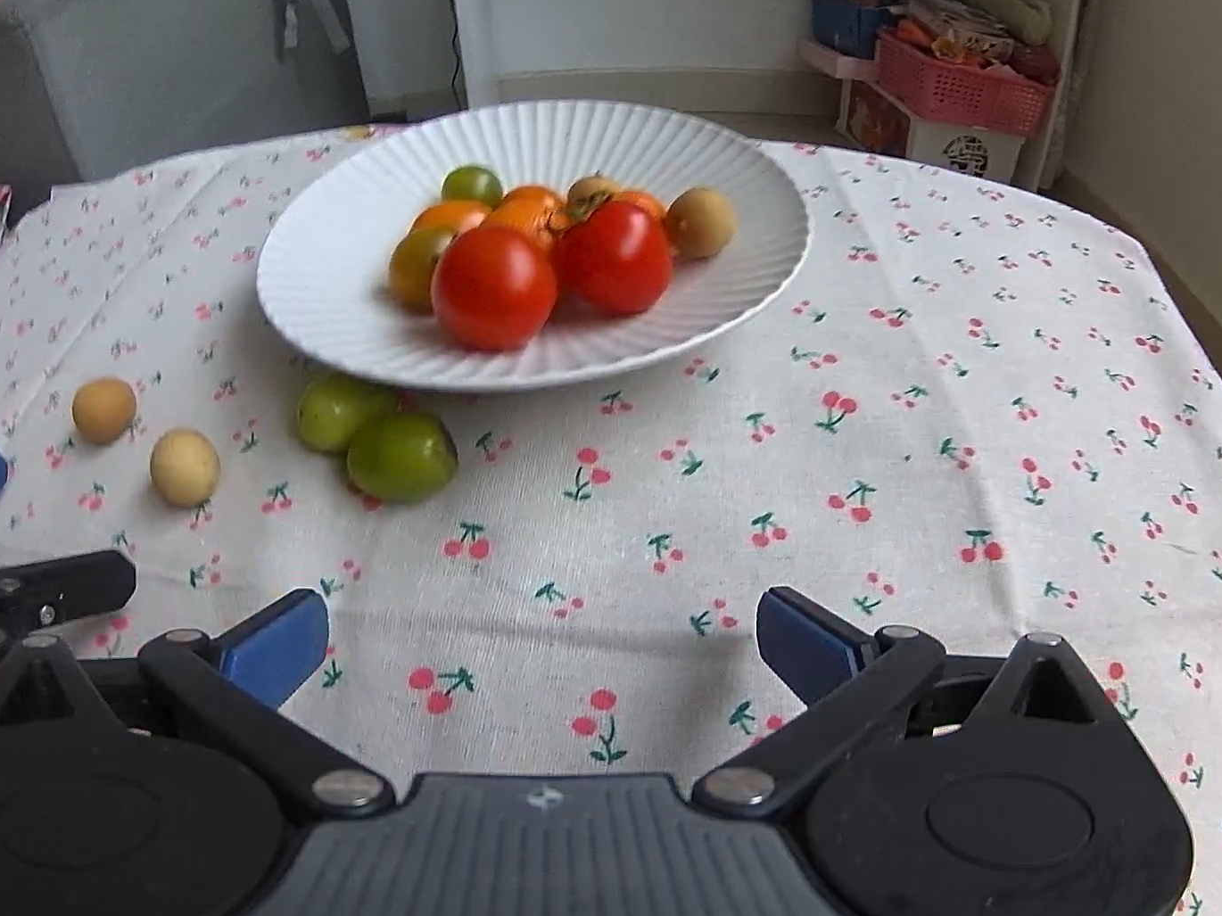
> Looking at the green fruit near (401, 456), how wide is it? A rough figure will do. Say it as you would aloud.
Three centimetres
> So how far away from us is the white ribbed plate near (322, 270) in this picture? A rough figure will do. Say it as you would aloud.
Twenty-four centimetres
